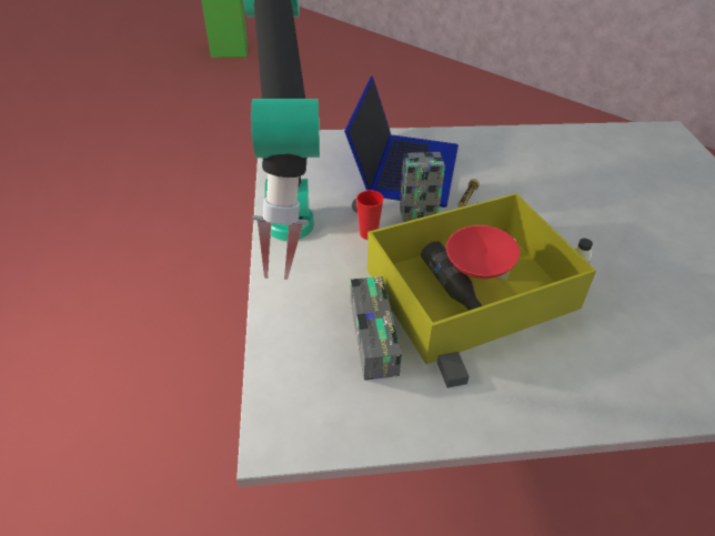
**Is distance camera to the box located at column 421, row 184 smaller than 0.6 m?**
nope

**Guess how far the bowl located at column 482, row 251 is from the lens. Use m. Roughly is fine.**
1.3 m

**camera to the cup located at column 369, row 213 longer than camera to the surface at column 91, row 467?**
nope

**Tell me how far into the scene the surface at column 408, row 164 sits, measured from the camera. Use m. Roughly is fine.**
1.4 m

